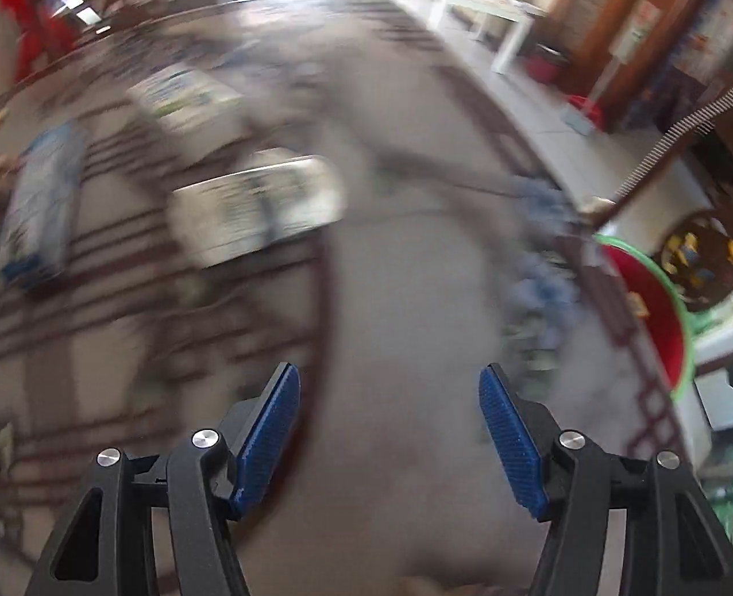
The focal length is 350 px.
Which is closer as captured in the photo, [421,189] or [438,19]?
[421,189]

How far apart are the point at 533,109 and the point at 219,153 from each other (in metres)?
1.965

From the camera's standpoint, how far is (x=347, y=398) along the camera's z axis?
19.3 centimetres

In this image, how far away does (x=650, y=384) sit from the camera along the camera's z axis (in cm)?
22.1

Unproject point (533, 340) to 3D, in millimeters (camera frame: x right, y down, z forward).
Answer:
(114, 30, 223)

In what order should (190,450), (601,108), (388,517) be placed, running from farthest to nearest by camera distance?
1. (601,108)
2. (388,517)
3. (190,450)

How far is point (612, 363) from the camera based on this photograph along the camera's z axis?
0.224 meters

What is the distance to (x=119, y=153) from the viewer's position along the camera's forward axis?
0.237 metres

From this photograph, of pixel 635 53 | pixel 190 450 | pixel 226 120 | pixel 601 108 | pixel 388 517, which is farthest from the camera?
pixel 601 108

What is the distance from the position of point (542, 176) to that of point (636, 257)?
0.249 meters

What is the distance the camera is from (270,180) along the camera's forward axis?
0.191 m

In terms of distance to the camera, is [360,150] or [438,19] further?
[438,19]

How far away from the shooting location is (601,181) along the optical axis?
1468 millimetres

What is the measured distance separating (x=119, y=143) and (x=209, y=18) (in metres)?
0.279

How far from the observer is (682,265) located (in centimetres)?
41.7

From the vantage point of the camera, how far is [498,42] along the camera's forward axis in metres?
1.809

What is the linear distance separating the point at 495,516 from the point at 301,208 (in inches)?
8.67

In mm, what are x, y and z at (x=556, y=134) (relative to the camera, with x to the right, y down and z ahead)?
(1021, -883, 1560)

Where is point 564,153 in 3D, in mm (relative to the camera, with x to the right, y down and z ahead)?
(1008, -736, 1497)

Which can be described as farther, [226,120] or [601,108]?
[601,108]

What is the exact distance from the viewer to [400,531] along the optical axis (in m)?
0.167

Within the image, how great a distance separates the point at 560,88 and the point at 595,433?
8.015 ft

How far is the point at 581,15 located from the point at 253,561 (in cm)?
269.6
